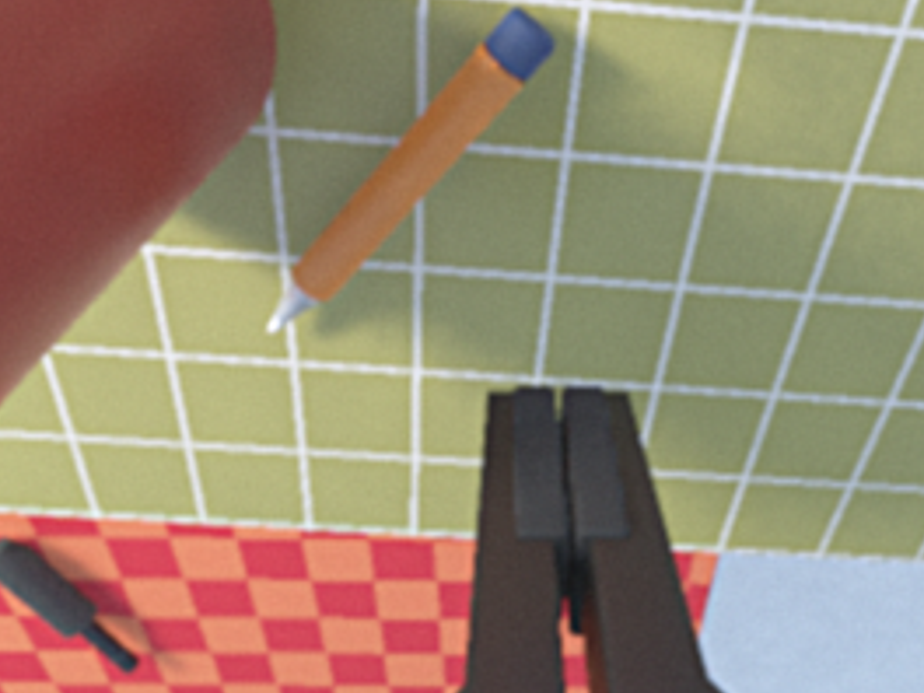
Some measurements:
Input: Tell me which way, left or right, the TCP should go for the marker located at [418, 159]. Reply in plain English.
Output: The side of the gripper that the marker located at [418, 159] is on is the left.
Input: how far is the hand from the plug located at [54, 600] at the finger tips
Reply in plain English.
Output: Distance from the fingertips to the plug located at [54, 600]: 8.2in.
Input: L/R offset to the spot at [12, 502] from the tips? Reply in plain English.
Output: The side-to-side move that centers the gripper on the spot at [12, 502] is 6.5in left.
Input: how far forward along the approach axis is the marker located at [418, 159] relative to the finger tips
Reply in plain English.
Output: Only counting the approach direction, the marker located at [418, 159] is forward of the fingertip plane by 2.0in.
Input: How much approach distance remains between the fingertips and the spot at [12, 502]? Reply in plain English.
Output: Moving straight along its axis, the tool tip reaches the level of the spot at [12, 502] after 2.5in.
